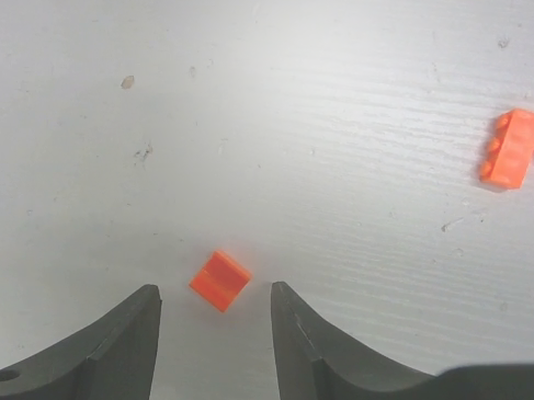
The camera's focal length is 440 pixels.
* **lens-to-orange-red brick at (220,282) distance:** 154 mm
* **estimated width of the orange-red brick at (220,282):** 16 mm
